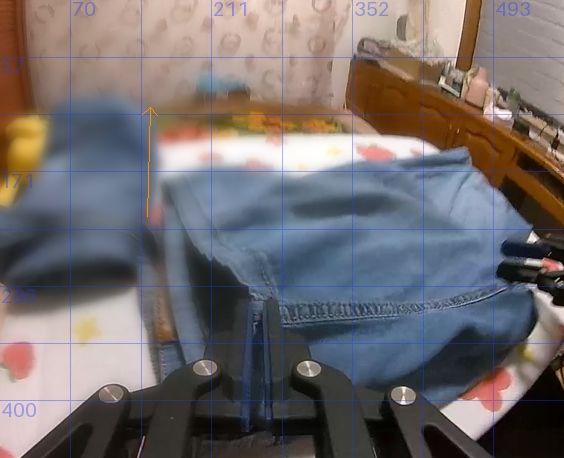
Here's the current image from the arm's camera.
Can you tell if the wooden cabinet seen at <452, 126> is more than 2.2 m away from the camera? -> nope
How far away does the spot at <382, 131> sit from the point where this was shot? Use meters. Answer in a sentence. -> The estimated depth of the spot at <382, 131> from the camera is 1.95 m.
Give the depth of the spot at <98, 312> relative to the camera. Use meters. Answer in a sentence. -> Relative to the camera, the spot at <98, 312> sits at a depth of 0.19 m.
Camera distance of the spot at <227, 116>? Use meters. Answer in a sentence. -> From the viewpoint of this photo, the spot at <227, 116> is 1.25 m away.
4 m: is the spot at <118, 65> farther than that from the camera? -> nope
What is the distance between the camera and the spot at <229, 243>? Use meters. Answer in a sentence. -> The spot at <229, 243> has a depth from the camera of 0.20 m.
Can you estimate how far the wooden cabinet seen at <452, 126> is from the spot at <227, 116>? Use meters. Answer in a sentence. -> The 3D distance between the spot at <227, 116> and the wooden cabinet seen at <452, 126> comes to 1.18 m.
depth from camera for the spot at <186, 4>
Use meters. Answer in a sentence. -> The picture puts the spot at <186, 4> at a depth of 1.50 m.
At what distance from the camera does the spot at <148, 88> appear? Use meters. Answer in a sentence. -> Along the camera's viewing axis, the spot at <148, 88> is 1.74 m out.
